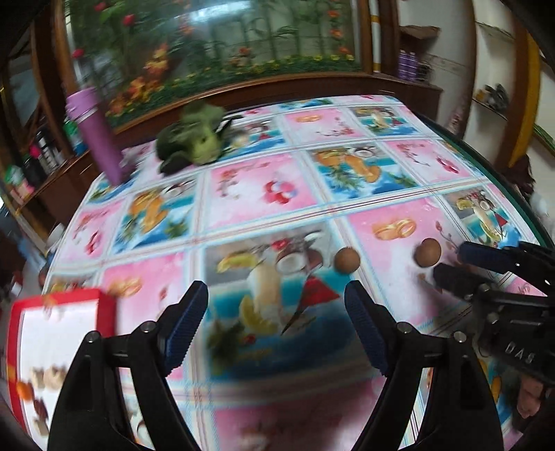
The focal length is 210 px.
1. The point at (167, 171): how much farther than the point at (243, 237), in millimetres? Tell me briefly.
The point at (167, 171) is 96 mm farther back.
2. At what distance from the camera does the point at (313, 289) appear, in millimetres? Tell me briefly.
Around 158 mm.
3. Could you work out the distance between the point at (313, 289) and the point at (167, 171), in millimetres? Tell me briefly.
That's roughly 281 mm.
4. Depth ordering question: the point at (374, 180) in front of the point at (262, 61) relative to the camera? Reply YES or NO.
YES.
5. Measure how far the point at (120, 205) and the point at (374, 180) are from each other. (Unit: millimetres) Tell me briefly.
Approximately 377 mm.
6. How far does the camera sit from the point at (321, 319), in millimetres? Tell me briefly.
142 mm from the camera.
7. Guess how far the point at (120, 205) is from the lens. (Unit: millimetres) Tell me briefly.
The camera is 280 mm from the point at (120, 205).
